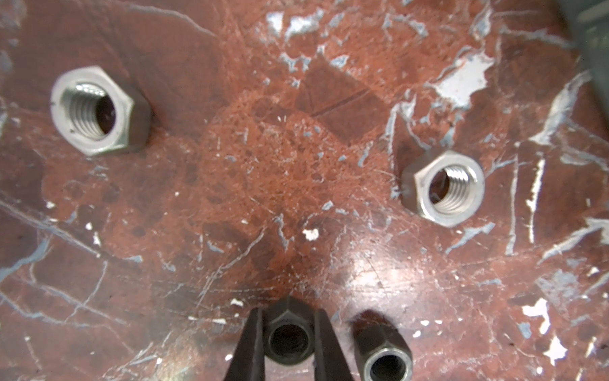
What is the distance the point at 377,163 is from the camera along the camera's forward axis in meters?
0.090

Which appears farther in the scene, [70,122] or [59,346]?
[59,346]

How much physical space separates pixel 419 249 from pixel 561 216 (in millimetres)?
60

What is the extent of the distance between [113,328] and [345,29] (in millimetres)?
145

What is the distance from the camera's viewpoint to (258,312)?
0.087m

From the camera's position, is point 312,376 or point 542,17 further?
point 542,17

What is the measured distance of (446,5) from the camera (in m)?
0.082

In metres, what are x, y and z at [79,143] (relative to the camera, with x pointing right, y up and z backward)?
(-0.072, 0.014, -0.070)

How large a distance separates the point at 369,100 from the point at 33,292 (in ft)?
0.503

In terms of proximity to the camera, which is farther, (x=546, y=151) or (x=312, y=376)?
(x=546, y=151)

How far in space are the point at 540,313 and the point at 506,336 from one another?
0.018m

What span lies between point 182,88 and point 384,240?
9.5 centimetres

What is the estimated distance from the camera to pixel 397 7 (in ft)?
0.267

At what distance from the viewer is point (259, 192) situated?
0.290ft

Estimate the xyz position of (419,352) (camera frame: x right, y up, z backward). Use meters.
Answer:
(0.052, -0.070, -0.105)

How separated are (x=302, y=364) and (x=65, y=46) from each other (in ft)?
0.412

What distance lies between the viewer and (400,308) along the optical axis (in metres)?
0.101

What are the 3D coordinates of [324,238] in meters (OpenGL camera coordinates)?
(0.008, -0.018, -0.093)

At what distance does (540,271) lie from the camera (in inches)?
4.02

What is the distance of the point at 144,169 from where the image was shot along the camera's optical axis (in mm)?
84

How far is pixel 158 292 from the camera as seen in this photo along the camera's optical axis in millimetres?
92
